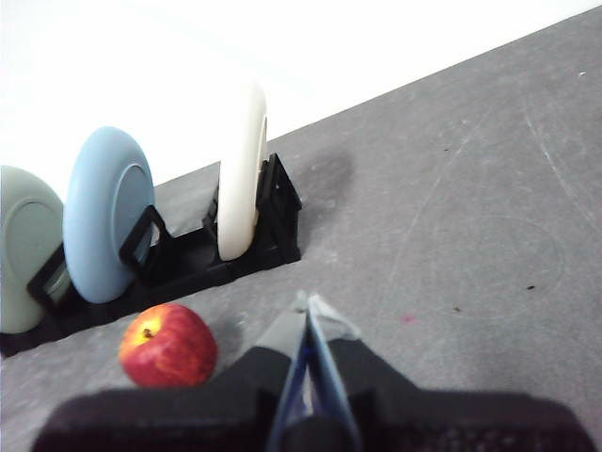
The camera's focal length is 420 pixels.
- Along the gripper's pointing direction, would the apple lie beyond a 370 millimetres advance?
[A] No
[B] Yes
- A
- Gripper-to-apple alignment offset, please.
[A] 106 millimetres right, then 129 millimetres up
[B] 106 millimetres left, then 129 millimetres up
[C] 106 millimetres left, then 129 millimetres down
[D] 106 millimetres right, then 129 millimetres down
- C
